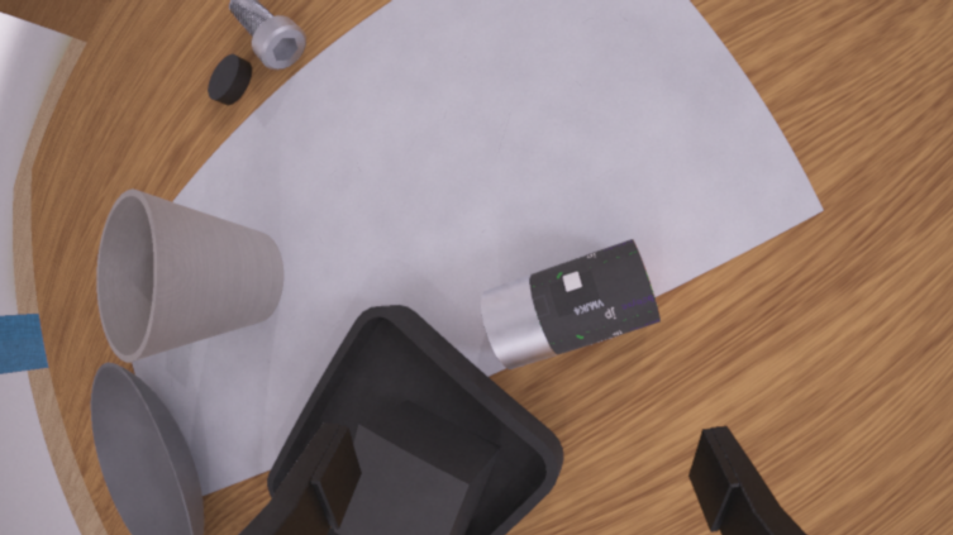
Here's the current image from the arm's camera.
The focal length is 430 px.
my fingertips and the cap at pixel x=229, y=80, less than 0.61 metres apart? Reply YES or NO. YES
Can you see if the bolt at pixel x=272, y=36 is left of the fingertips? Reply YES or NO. YES
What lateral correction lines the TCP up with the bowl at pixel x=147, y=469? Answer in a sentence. The side-to-side move that centers the gripper on the bowl at pixel x=147, y=469 is 34.6 centimetres to the left.
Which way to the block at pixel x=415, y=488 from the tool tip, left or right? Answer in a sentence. With respect to the fingers, the block at pixel x=415, y=488 is located on the left.
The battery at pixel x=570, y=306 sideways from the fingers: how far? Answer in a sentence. The lateral shift required before the jaws line up with the battery at pixel x=570, y=306 is 1.5 centimetres to the right.
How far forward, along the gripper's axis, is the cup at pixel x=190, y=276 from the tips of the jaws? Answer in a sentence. In the gripper's forward direction, the gap from the tips to the cup at pixel x=190, y=276 measures 6.1 centimetres.
